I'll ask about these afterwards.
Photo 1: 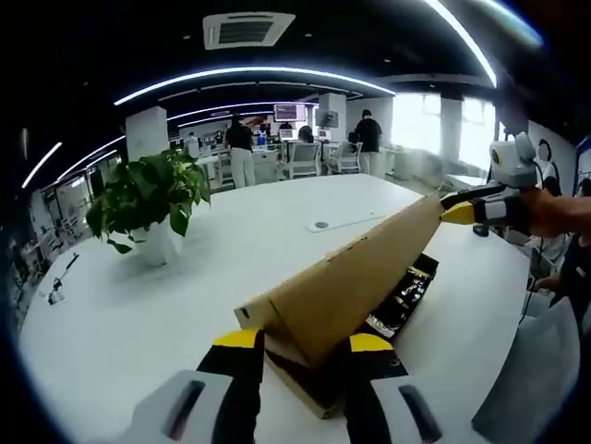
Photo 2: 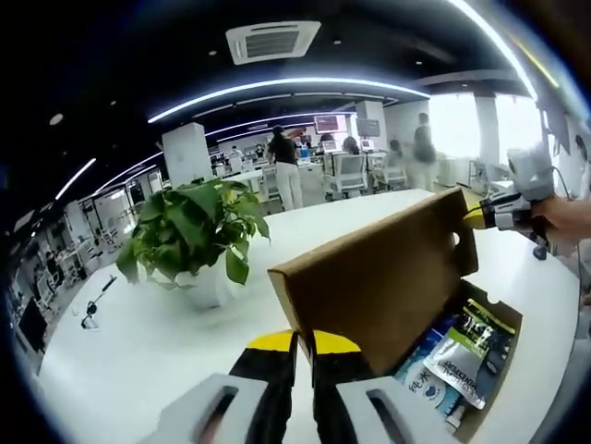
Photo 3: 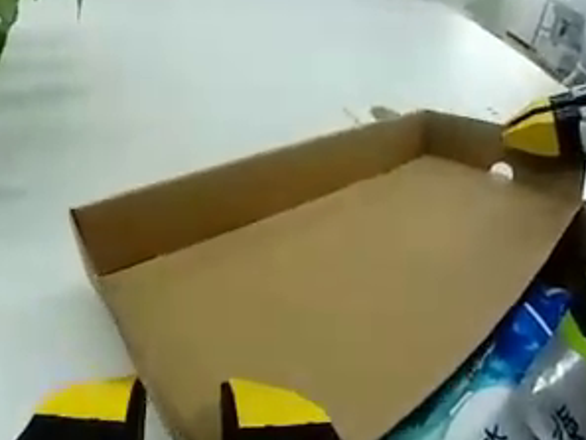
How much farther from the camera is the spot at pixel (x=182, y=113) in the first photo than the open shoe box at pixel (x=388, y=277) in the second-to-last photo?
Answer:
3.88 m
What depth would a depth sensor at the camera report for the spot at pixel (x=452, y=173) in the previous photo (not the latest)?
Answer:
roughly 3.27 m
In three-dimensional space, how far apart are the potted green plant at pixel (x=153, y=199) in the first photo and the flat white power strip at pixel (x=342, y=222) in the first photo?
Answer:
roughly 0.53 m
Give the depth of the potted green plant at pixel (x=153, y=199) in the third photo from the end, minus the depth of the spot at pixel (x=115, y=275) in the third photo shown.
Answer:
0.13 m
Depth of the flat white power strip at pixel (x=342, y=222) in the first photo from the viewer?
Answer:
roughly 0.60 m
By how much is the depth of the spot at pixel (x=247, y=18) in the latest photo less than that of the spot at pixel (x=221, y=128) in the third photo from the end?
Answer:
4.52 m
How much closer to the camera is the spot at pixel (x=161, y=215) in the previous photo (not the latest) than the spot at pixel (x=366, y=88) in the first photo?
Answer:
3.55 m
